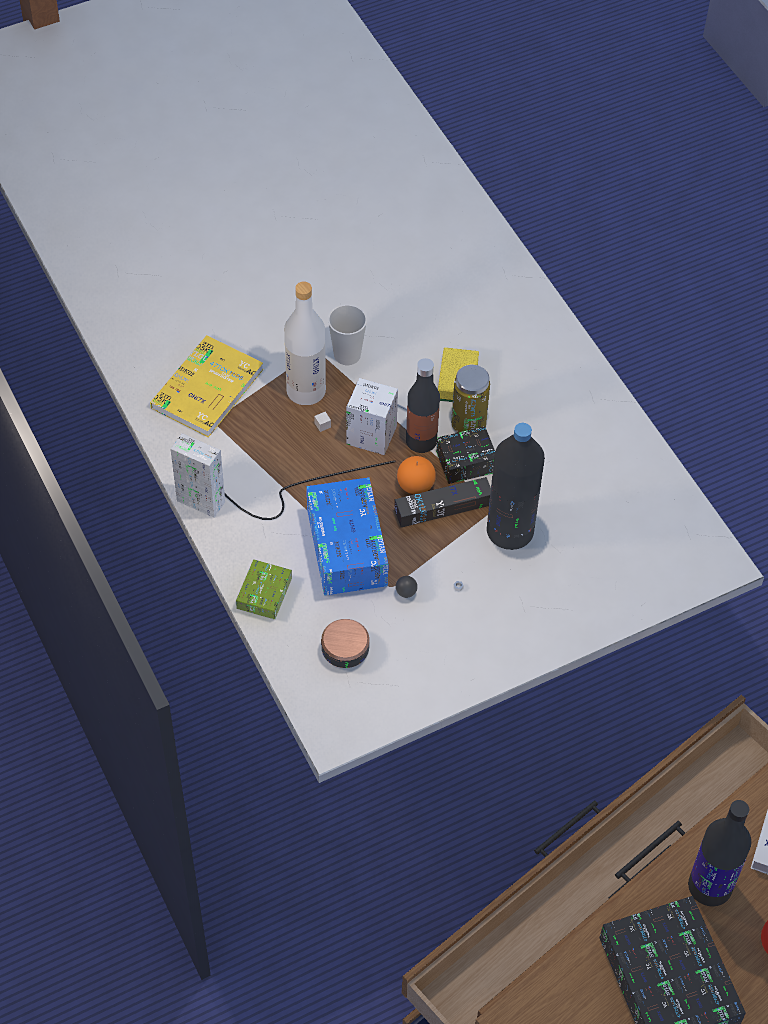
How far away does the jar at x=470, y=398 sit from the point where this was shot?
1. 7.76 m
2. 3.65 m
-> 2. 3.65 m
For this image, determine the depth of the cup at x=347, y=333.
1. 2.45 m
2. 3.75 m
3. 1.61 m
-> 2. 3.75 m
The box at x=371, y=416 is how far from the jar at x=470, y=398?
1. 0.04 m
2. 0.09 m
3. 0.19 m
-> 3. 0.19 m
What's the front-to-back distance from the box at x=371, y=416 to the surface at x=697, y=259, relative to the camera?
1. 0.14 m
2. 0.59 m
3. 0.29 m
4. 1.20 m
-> 4. 1.20 m
